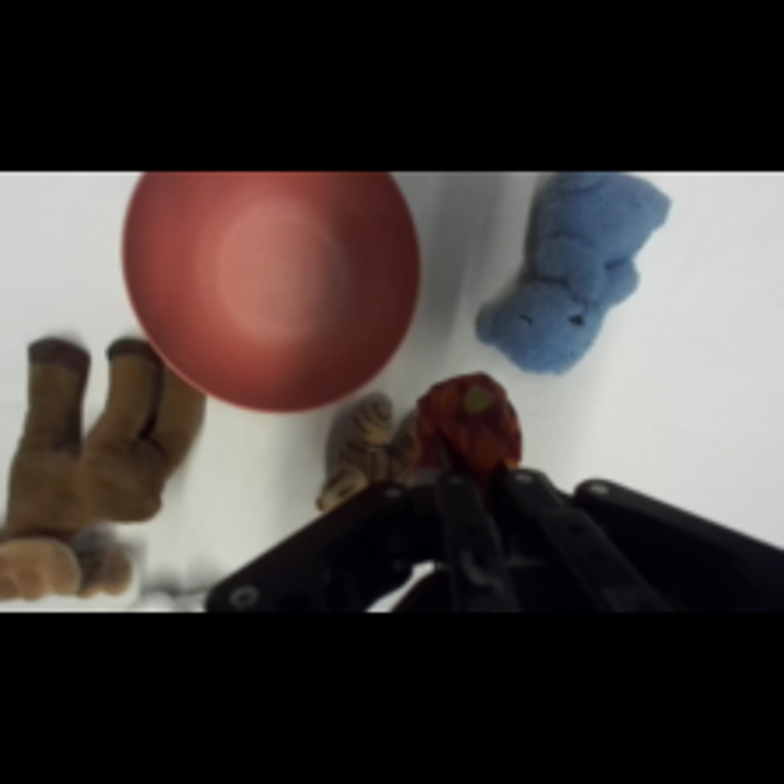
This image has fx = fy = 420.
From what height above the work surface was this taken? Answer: 33.3 centimeters
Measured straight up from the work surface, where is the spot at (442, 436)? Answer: 19.5 centimeters
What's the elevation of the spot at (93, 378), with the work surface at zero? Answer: 0.0 centimeters
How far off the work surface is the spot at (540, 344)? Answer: 4.5 centimeters
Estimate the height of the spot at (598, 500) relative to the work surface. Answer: 23.7 centimeters
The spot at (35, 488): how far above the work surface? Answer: 4.5 centimeters
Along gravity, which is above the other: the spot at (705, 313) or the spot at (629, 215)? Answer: The spot at (629, 215)
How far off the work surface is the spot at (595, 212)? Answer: 5.6 centimeters
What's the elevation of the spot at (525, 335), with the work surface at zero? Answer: 4.1 centimeters
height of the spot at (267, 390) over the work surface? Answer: 3.8 centimeters
